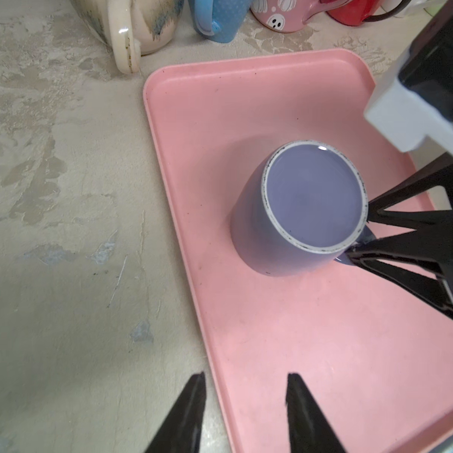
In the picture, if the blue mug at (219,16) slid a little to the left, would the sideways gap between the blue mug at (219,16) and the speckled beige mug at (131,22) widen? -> no
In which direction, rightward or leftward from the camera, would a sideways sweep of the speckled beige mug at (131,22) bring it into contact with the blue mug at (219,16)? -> rightward
